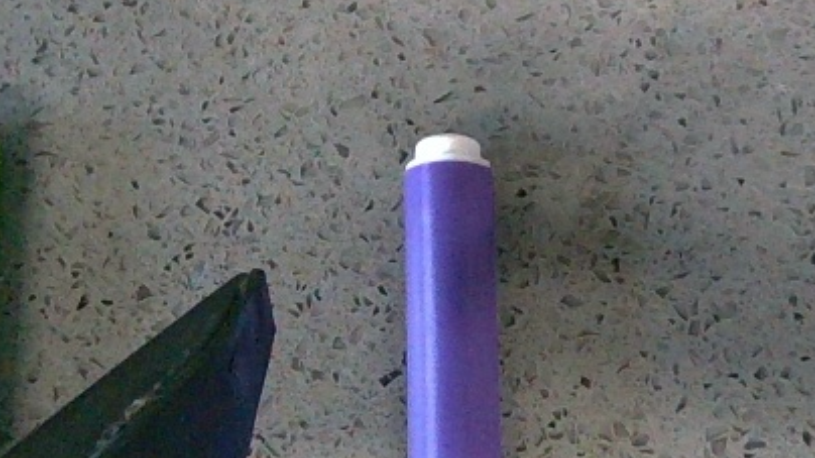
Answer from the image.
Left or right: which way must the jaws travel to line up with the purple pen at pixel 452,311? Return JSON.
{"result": "left"}
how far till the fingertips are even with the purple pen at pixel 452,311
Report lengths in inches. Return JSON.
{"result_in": 0.9}
